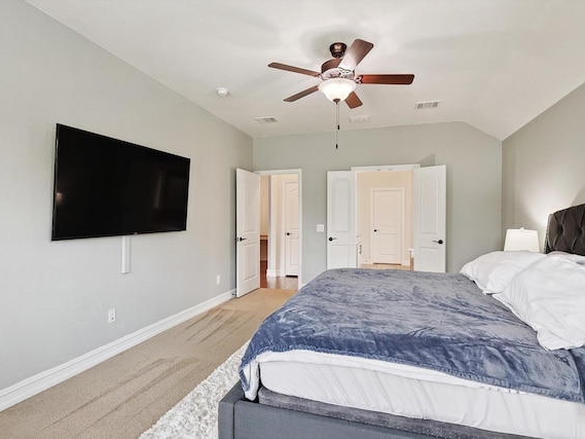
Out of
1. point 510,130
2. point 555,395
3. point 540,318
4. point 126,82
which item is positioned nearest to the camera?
point 555,395

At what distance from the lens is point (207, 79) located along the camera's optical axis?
3376 millimetres

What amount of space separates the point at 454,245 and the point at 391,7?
11.6 feet

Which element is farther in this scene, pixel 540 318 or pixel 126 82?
pixel 126 82

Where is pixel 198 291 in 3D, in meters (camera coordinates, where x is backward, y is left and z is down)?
(-4.18, 1.22, 0.94)

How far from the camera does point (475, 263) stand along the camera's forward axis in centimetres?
264

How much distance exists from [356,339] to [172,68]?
3.05 m

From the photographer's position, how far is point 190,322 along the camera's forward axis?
3800 millimetres

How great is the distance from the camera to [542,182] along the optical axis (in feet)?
10.7

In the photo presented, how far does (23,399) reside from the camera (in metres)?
2.21

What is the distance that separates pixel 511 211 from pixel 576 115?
67.3 inches

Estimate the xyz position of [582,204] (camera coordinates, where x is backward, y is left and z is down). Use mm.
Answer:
(-2507, -2319, -123)

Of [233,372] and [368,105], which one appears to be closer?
[233,372]

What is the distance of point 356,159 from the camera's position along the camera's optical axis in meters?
5.18

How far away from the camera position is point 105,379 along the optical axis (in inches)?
97.4

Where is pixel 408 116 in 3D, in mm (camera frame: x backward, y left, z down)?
(-4521, -1660, -1468)

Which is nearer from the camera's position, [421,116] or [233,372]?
[233,372]

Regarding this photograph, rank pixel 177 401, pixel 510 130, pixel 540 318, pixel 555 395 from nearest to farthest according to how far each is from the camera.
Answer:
pixel 555 395 < pixel 540 318 < pixel 177 401 < pixel 510 130

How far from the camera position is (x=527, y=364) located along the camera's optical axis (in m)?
1.22

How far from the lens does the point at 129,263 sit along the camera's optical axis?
3103 millimetres

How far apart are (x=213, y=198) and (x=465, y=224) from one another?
366 centimetres

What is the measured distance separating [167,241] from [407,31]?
3.09m

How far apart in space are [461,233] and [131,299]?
4369 millimetres
